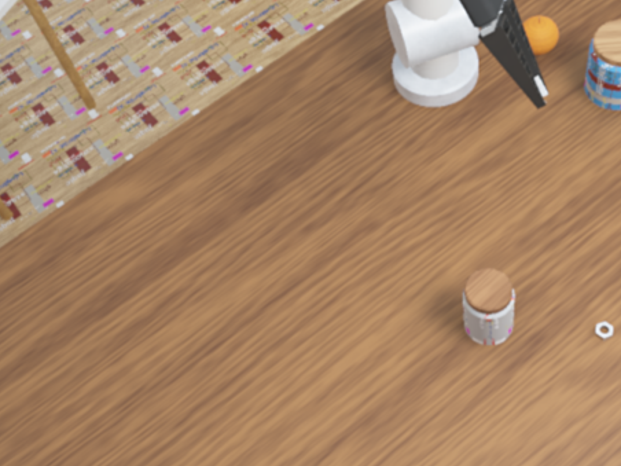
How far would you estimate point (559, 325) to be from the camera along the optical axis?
112.8 cm

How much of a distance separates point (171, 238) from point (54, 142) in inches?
45.89

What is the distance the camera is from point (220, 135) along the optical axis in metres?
1.389

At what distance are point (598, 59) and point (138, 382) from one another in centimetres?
77.7

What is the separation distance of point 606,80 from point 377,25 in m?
0.402

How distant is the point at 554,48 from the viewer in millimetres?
1365

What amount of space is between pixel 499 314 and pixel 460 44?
1.388ft

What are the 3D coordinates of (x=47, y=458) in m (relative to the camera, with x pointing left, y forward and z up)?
(0.341, 1.154, -0.292)

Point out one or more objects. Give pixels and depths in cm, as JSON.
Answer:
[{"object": "jar", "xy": [488, 307], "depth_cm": 104.6}]

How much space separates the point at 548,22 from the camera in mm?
1325

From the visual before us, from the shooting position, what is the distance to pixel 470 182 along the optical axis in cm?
126.3

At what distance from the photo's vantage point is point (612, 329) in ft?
3.617

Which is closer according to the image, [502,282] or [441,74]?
[502,282]

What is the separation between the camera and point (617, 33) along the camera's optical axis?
48.06 inches

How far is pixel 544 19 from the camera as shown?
1.328m

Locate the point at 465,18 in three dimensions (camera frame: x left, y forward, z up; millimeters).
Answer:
(-220, 1235, 305)
